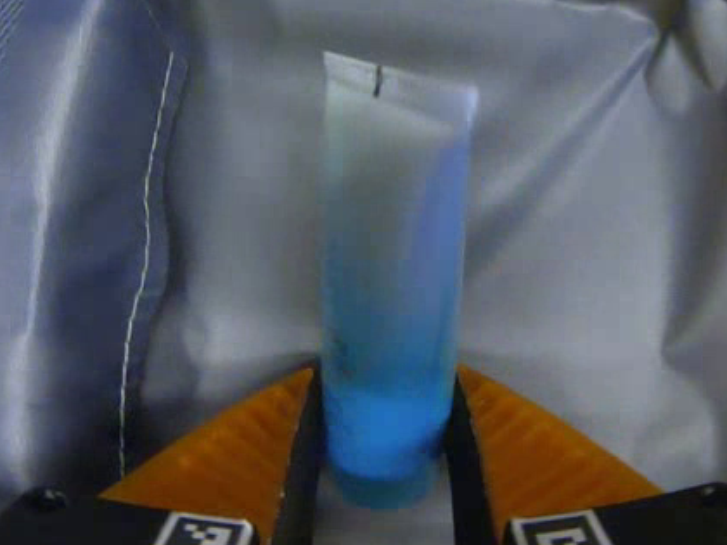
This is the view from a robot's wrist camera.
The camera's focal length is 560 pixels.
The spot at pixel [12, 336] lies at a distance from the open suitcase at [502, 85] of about 16.4 cm.
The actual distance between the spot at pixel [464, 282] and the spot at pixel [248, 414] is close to 8.0 cm.
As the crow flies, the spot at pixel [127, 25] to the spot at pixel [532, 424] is 14.0 cm.
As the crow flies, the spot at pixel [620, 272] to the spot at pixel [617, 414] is 5.6 cm.
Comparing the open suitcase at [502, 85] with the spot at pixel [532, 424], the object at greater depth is the open suitcase at [502, 85].
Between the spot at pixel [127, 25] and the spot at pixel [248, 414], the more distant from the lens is the spot at pixel [248, 414].
